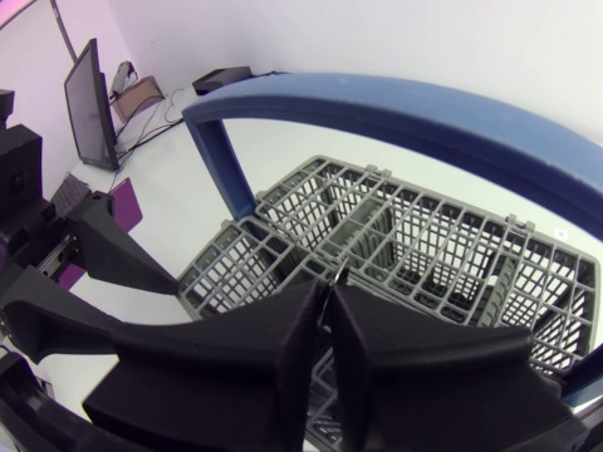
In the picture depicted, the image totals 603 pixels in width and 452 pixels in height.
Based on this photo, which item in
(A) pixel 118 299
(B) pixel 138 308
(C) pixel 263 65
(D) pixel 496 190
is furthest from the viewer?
(C) pixel 263 65

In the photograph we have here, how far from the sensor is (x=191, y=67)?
1.190m

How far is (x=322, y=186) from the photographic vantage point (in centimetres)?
19.5

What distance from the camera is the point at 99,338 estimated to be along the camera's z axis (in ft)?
0.332

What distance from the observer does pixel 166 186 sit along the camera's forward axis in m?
0.523

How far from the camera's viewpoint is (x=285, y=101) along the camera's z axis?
0.069 m

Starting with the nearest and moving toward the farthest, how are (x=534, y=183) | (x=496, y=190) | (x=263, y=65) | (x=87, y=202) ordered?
(x=534, y=183), (x=87, y=202), (x=496, y=190), (x=263, y=65)

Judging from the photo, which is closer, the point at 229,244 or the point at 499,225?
the point at 499,225

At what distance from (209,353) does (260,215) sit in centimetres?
15.3

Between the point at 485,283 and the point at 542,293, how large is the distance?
3.2cm

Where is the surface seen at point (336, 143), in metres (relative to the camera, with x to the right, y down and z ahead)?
(0.054, -0.132, 0.444)

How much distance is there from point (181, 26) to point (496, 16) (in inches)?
49.56

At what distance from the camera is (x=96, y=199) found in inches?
6.76

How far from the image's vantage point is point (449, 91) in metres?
0.047

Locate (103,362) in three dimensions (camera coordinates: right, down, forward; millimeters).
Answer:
(-267, 183, 281)

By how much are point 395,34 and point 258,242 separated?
0.544 m

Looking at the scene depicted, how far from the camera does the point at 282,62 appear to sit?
0.768 metres

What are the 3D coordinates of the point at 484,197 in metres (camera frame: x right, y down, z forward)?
(0.215, -0.032, 0.287)

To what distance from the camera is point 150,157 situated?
2.195ft

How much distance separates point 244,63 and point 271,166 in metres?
0.684

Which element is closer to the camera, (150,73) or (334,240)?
(334,240)

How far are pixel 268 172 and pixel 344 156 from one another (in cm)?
12.2

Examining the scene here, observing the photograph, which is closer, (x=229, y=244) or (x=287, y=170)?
(x=229, y=244)
